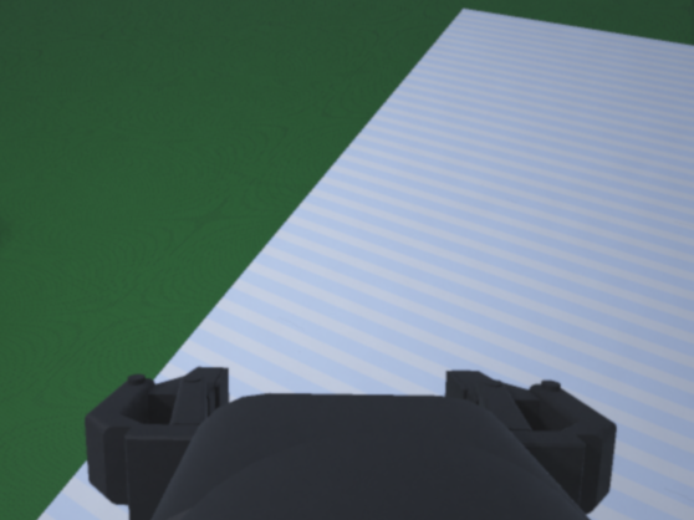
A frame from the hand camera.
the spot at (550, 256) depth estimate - 471 millimetres
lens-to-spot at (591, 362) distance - 391 millimetres
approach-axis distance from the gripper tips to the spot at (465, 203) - 405 millimetres
